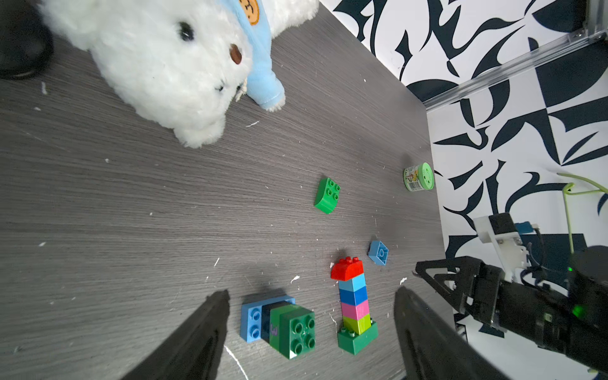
> Between the spot at pixel column 106, row 26 and the spot at pixel column 474, row 180, which is nearer the lens? Answer in a sentence.
The spot at pixel column 106, row 26 is closer to the camera.
> Estimate the camera's range to the spot at pixel column 548, row 18. Answer in centimetres. Tell me briefly.
55.7 centimetres, roughly.
> depth from camera for the spot at pixel column 461, row 33
Answer in centimetres. Tell me briefly.
Estimated at 59.4 centimetres.
> Figure out whether the spot at pixel column 538, row 151 or the spot at pixel column 312, row 100 is nearer the camera. Tell me briefly.
The spot at pixel column 312, row 100.
